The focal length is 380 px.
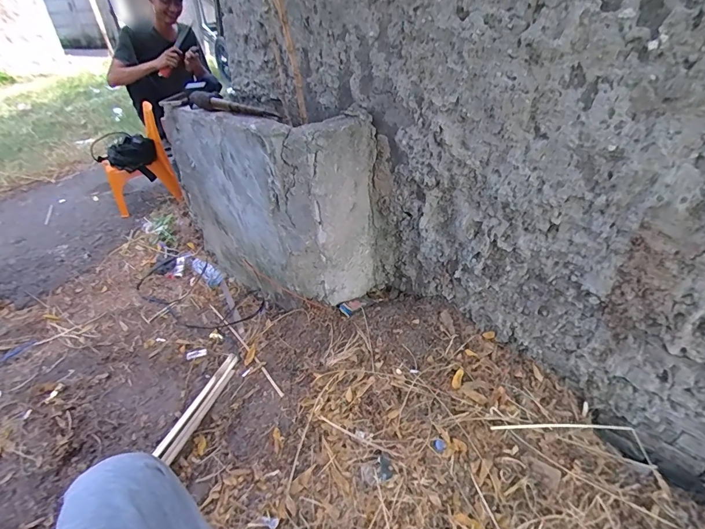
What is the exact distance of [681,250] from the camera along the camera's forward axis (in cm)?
66.4

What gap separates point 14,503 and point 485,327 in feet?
3.937

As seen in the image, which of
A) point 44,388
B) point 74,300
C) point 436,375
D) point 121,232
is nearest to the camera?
point 436,375

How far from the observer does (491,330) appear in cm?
104.3

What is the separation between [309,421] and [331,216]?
51.8cm

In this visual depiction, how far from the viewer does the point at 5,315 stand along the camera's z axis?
1359 mm

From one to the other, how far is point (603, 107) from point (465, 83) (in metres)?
0.262

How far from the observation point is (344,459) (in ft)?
2.858

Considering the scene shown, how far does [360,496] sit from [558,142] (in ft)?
2.683

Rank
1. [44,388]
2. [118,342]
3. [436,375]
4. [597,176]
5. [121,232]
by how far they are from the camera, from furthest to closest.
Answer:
[121,232] → [118,342] → [44,388] → [436,375] → [597,176]

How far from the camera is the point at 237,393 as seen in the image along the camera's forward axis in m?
1.030

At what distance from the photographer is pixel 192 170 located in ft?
4.117

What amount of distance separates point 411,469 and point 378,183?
2.338ft

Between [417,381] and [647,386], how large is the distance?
48.9 cm

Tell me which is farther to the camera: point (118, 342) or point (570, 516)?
point (118, 342)

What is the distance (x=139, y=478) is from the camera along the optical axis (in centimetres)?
43.9

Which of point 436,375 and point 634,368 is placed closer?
point 634,368

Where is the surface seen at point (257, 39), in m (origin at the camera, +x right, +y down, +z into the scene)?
(-0.279, -0.665, 1.132)

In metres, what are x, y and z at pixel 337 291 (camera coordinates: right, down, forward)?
(-0.044, 0.080, 1.147)

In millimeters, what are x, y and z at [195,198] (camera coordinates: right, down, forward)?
(-568, -238, 1394)

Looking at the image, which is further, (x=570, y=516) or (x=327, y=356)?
(x=327, y=356)

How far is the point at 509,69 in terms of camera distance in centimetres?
72.1

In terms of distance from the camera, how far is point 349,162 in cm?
98.5
